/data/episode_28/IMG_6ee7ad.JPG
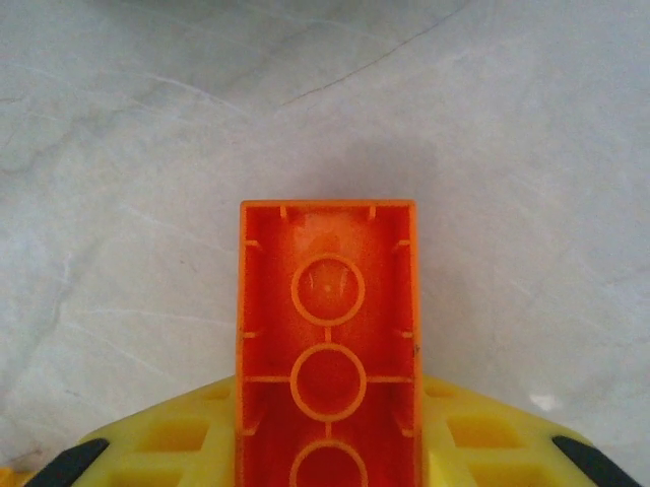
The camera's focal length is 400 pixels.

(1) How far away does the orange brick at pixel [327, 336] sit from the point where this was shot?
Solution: 6.9 centimetres
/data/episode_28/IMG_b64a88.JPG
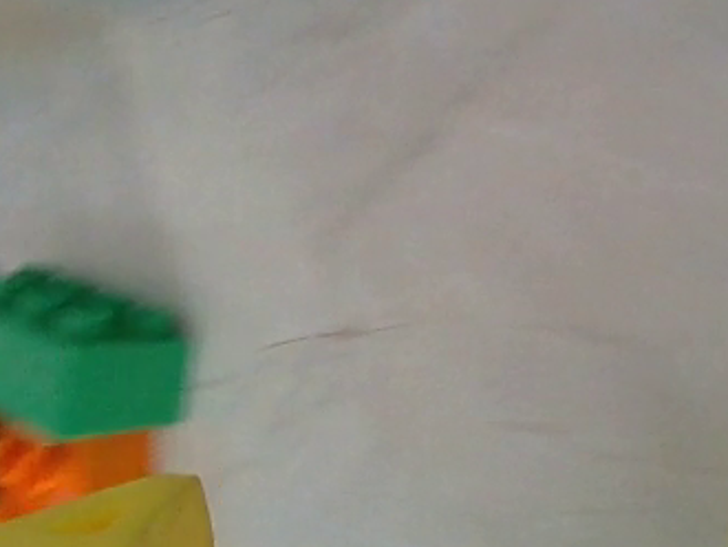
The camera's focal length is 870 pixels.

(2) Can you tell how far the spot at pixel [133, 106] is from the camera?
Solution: 21.8 centimetres
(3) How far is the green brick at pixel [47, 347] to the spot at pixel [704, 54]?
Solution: 13.5 centimetres
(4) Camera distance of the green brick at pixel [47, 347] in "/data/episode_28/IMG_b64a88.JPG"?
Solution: 18.0 centimetres
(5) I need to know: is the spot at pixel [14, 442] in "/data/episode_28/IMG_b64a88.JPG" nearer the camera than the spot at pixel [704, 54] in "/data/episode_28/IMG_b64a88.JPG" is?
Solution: nope
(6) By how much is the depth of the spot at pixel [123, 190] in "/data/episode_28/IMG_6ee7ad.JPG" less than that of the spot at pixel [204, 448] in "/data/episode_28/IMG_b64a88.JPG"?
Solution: 9.5 centimetres
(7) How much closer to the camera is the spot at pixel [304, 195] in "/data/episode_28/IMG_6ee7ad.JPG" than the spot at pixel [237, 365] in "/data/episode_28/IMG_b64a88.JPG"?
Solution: 9.4 centimetres
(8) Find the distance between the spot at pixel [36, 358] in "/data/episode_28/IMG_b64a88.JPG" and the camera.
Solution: 18.3 centimetres
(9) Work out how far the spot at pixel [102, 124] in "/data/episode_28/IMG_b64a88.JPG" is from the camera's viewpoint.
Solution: 22.6 centimetres
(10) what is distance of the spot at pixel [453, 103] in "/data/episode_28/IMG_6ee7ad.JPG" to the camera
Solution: 8.9 centimetres
